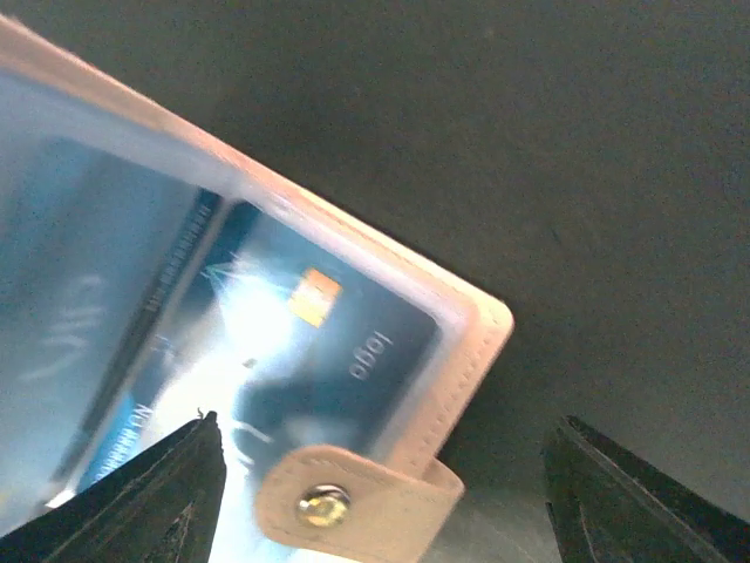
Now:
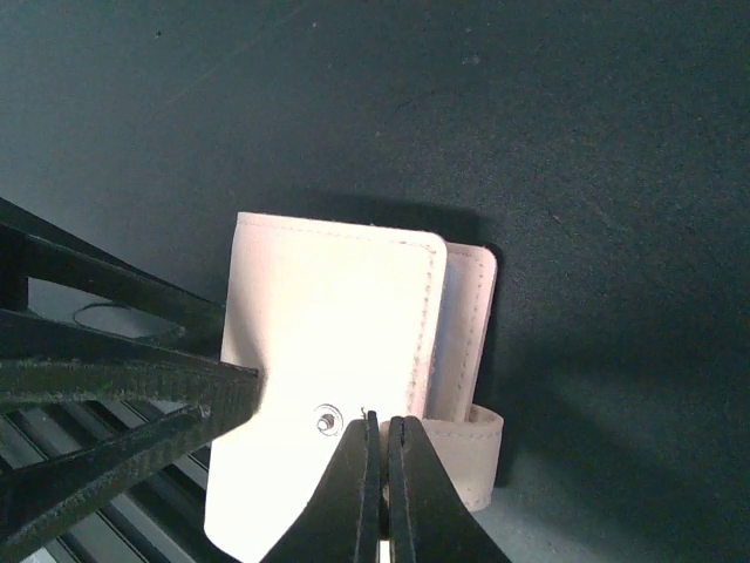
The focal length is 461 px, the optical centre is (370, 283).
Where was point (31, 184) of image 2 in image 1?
out of view
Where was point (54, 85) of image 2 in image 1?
out of view
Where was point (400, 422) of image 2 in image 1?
on the gripper
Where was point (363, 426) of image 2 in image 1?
on the gripper
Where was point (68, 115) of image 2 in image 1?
out of view
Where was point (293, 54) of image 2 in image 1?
out of view
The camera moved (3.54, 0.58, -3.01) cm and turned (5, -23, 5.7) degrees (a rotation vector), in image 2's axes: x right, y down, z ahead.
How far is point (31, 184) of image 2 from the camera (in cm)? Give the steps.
Match in image 1: out of view, so can't triangulate
Depth ≈ 22.9 cm
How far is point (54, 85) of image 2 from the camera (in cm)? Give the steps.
Match in image 1: out of view, so can't triangulate
Depth ≈ 21.8 cm
